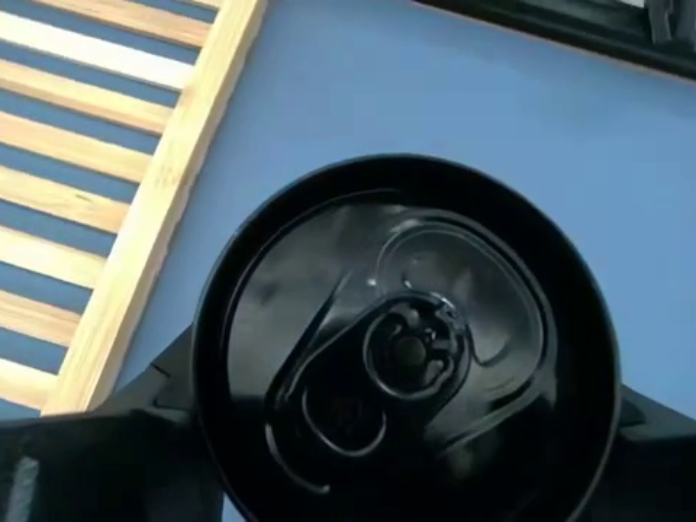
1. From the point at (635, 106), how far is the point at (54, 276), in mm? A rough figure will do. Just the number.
290
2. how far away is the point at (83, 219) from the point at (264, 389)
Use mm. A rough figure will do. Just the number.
177
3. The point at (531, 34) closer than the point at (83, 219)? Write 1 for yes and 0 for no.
0
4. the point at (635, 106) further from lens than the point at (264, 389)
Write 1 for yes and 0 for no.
1
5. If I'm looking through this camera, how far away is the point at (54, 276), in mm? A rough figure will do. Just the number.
196
